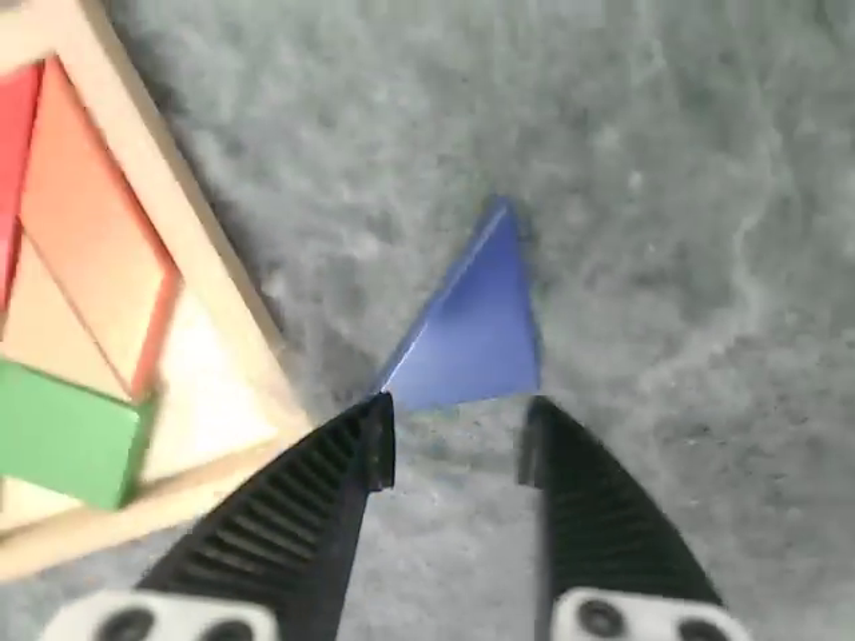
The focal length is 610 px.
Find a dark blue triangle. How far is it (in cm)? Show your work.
Pixel: (470, 335)
Edges: (436, 291), (540, 359)
Span in the image = √((540 - 436)² + (359 - 291)²) = 124 px
Physical span ≈ 3.1 cm
Distance from the camera = focal length · physical span / span in the image = 610 · 3.1 / 124 = 15.2 cm
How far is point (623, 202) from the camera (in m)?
0.136
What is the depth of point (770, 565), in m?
0.173
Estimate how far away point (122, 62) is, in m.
0.125
